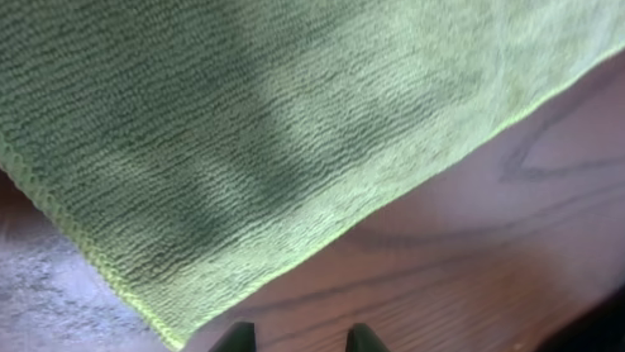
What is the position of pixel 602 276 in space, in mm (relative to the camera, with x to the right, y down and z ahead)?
(207, 72, 294)

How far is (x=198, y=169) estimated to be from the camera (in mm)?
111

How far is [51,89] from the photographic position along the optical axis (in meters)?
0.088

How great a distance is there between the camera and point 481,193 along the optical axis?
18.3 cm

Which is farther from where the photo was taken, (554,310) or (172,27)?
(554,310)

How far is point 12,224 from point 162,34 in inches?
2.23

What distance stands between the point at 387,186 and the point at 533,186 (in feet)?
0.320

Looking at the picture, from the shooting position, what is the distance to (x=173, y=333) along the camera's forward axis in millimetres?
120

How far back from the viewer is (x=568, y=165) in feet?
0.703

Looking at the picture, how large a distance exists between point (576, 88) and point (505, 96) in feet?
0.168

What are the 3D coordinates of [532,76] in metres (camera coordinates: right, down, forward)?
(0.089, -0.040, 0.172)

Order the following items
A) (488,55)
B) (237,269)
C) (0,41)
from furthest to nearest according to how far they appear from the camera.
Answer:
(488,55)
(237,269)
(0,41)

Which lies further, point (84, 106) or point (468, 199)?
point (468, 199)

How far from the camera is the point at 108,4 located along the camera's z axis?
8.9cm

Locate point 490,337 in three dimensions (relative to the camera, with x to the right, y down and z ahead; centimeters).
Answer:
(10.4, 9.5, 23.8)

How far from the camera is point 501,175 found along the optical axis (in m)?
0.186

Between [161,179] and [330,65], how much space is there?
57 mm

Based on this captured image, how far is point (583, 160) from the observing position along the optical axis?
0.220 metres

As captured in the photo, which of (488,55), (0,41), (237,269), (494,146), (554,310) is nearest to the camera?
(0,41)

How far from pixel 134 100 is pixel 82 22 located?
0.019 m

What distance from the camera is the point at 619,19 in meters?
0.191

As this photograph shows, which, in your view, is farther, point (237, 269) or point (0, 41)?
point (237, 269)

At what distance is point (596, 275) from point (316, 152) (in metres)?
0.263
